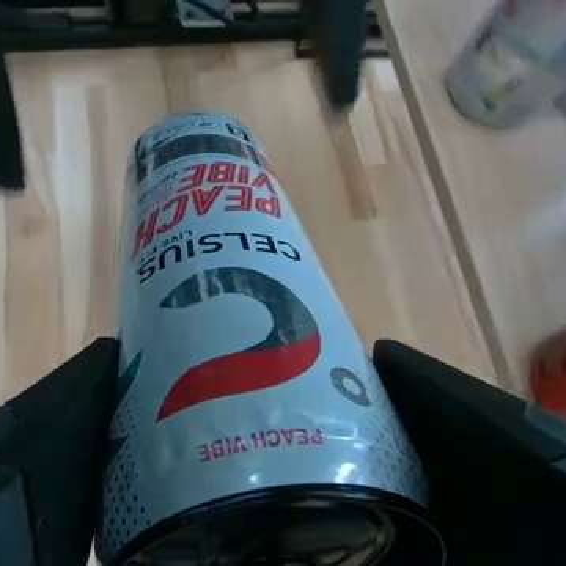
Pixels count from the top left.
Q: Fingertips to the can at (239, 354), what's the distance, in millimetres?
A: 31 mm
